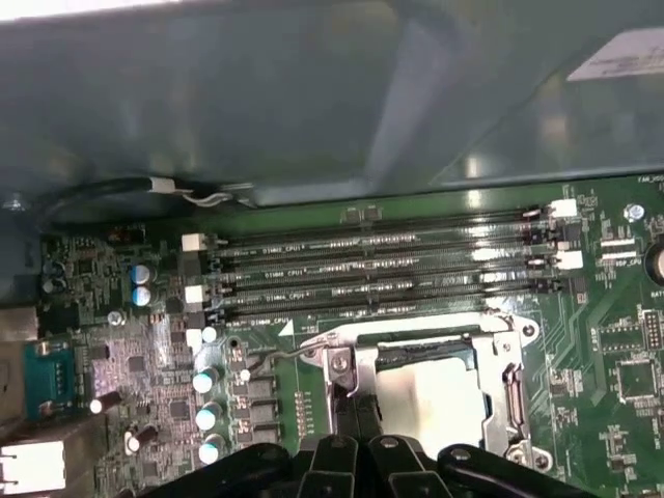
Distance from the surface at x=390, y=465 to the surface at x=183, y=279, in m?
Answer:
0.120 metres
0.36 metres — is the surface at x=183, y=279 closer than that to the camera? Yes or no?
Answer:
yes
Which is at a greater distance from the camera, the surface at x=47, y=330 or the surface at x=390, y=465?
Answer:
the surface at x=47, y=330
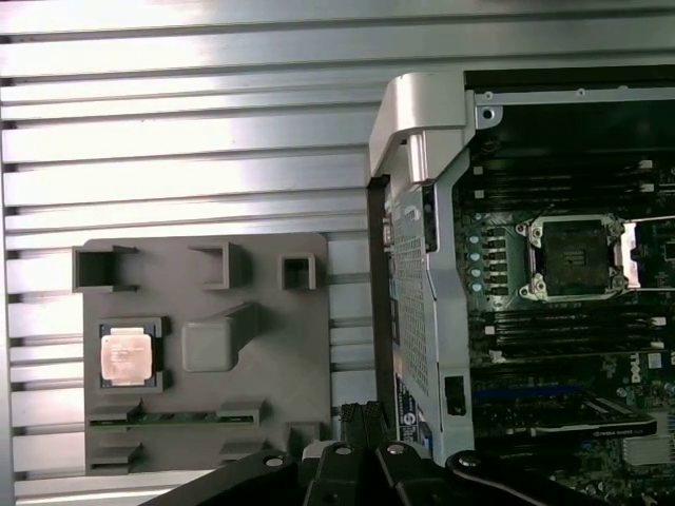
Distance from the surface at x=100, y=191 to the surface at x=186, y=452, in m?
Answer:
0.251 metres
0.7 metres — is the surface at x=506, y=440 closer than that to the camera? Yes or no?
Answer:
yes
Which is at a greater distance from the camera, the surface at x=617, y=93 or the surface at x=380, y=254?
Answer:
the surface at x=380, y=254
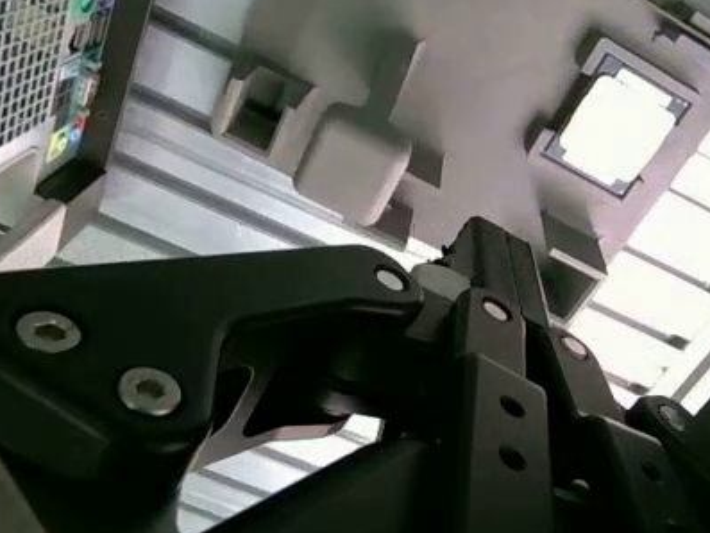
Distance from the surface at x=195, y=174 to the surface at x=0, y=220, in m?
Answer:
0.095 metres
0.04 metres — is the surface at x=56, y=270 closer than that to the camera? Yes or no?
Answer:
no
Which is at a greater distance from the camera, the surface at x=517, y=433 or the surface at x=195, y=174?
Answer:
the surface at x=195, y=174
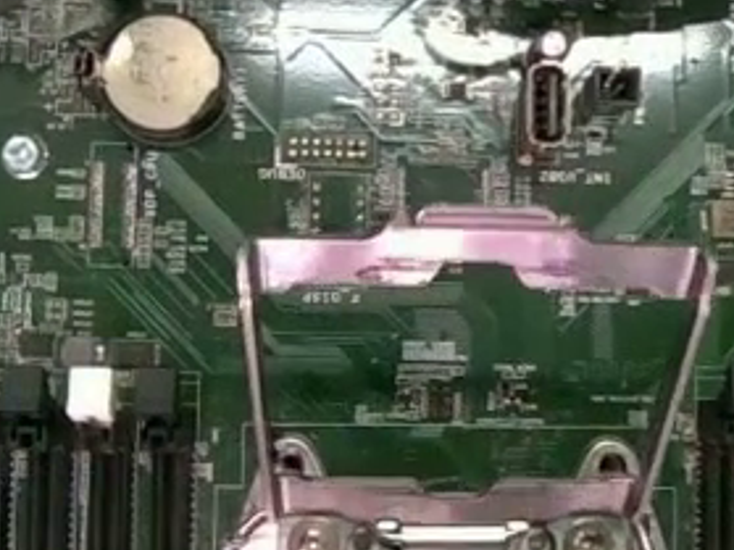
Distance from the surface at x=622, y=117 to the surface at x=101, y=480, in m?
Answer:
0.111 metres
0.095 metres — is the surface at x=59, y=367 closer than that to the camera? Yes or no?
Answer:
no
